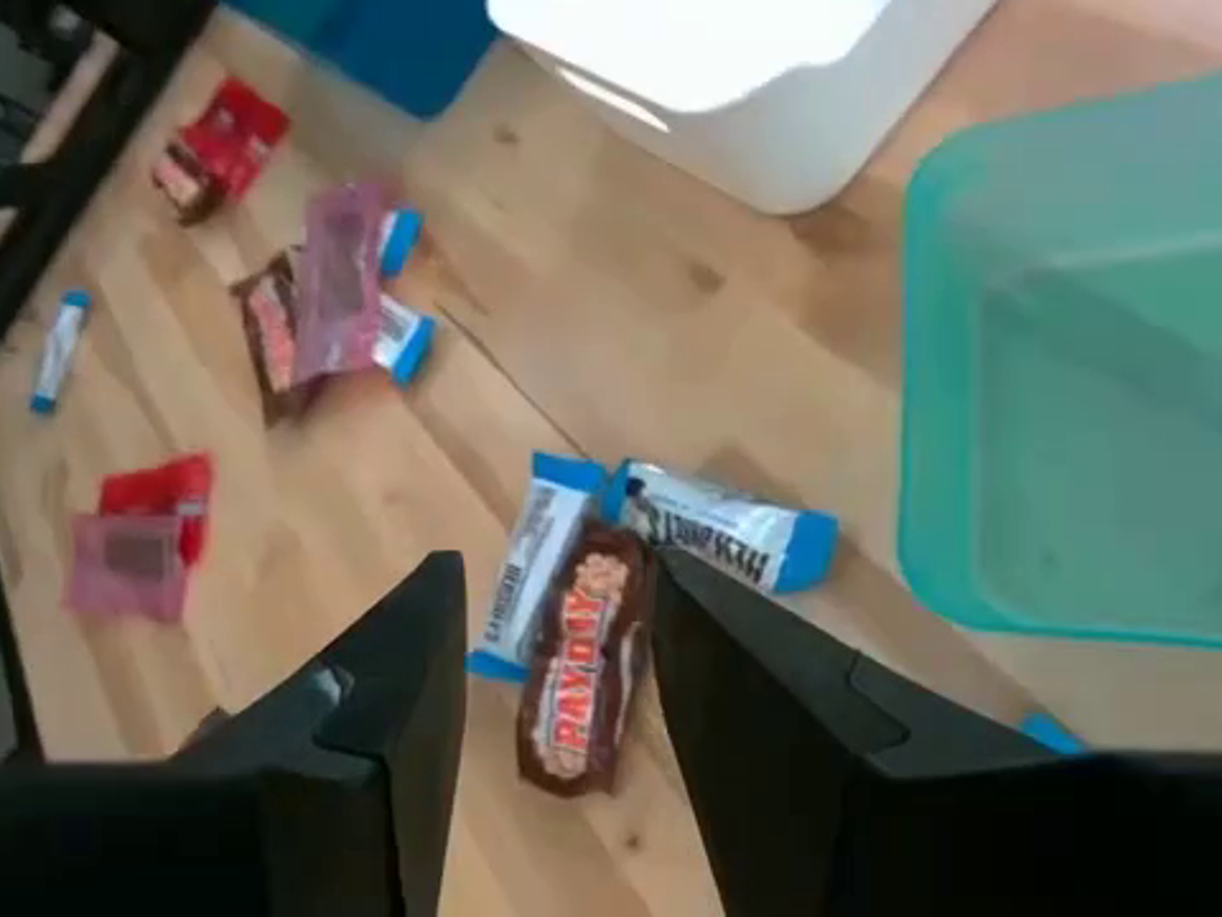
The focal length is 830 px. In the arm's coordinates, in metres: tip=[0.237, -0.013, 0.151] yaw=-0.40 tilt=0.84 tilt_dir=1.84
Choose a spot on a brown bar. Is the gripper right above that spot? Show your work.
Brown bar: at (579, 668)
Spot straight below the gripper: (857, 641)
Error right in the picture ~ -0.088 m
Error up in the picture ~ -0.007 m
Picture right, in the arm's axes = (cos(yaw), sin(yaw)) = (cos(-0.40), sin(-0.40)) = (0.921, -0.389)
Picture up, in the arm's axes = (-sin(yaw), cos(yaw)) = (0.389, 0.921)
Move = error right * picture right + error up * picture up = -0.088 * (0.921, -0.389) + (-0.007) * (0.389, 0.921) = (-0.084, 0.028) m
Target = tip + move = (0.237, -0.013) + (-0.084, 0.028) = (0.153, 0.015) m
Distance to move = sqrt((-0.084)**2 + 0.028**2) = 0.089 m
Lined up (within 0.02 m)? 0.089 >= 0.02, so no
